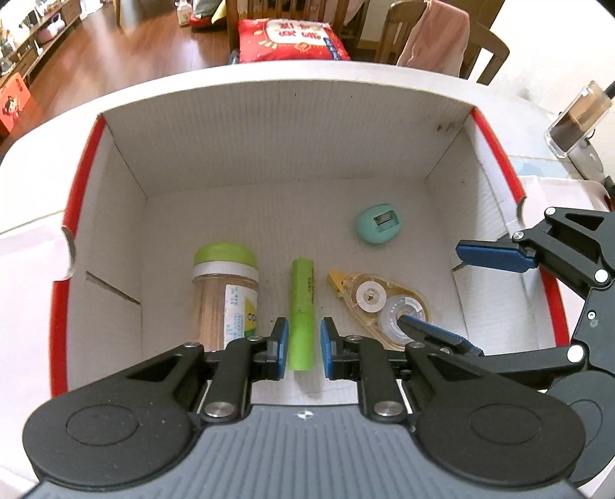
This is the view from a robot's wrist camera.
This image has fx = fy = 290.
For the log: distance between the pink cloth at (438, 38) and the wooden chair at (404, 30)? approx. 11.0 centimetres
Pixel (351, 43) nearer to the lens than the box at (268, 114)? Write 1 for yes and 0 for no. 0
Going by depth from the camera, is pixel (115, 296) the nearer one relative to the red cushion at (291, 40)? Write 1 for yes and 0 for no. 1
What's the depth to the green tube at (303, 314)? approx. 19.9 centimetres
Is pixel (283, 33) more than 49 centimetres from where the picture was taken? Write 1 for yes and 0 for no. 1
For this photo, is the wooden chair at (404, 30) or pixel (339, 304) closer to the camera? pixel (339, 304)
